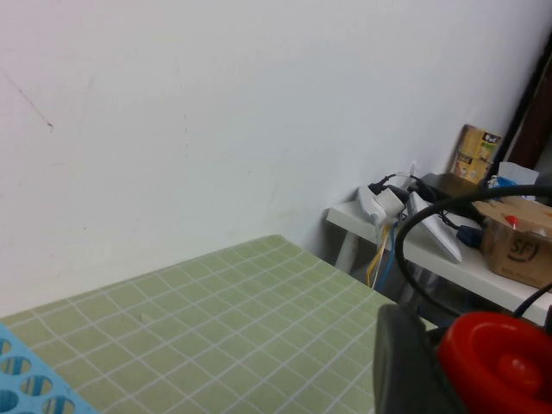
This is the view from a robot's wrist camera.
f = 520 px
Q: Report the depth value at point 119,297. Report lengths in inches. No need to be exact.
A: 27in
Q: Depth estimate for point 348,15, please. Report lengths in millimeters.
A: 895mm
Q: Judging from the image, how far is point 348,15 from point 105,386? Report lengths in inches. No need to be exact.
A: 27in
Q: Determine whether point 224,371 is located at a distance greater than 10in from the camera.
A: yes
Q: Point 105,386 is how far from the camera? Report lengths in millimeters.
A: 543mm
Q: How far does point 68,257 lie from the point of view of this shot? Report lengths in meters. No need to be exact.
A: 0.64m
